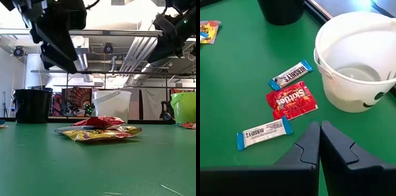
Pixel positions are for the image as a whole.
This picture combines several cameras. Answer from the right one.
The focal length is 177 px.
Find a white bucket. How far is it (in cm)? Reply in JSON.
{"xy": [366, 60], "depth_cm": 35.5}
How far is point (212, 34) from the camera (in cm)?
44.4
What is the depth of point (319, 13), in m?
0.461
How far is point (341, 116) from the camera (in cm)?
32.4
